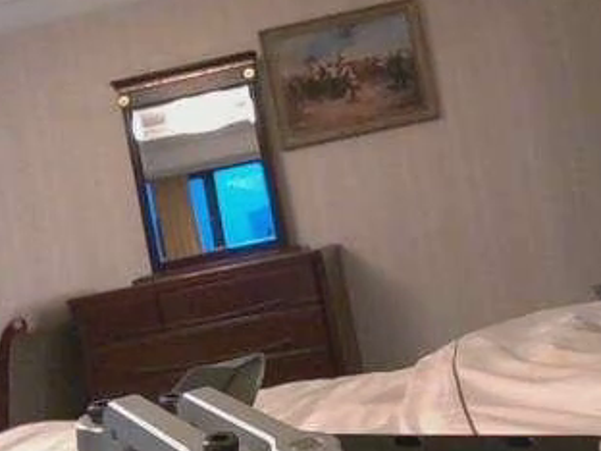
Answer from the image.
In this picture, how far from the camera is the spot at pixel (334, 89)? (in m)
Somewhere near 3.74 m.
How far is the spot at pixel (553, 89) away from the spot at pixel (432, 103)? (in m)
My estimate is 0.60 m.
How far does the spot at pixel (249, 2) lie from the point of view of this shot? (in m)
Around 3.82 m.
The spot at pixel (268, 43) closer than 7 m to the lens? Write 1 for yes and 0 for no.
1
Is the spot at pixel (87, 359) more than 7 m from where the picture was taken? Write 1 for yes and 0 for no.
0
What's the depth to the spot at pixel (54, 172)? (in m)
Roughly 4.04 m.
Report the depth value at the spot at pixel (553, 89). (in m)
3.54 m, roughly.
